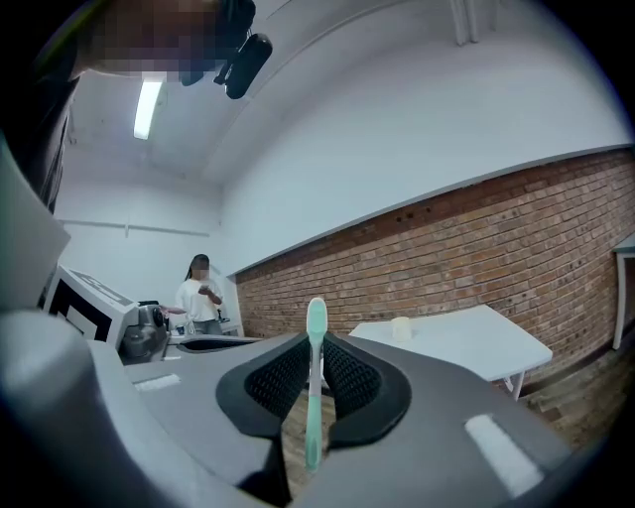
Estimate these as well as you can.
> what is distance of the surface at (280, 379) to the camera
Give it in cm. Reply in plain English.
Along the camera's viewing axis, the surface at (280, 379) is 6.8 cm out.
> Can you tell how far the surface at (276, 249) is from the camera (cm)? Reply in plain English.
The camera is separated from the surface at (276, 249) by 131.7 cm.
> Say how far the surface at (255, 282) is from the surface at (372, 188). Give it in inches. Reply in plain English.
Taking depth into account, the surface at (255, 282) and the surface at (372, 188) are 63.5 in apart.
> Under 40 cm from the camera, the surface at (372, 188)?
no
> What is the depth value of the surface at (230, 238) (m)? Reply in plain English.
From where the picture was taken, the surface at (230, 238) is about 1.922 m away.
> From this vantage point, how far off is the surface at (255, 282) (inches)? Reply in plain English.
Measured from the camera, the surface at (255, 282) is 69.0 in away.
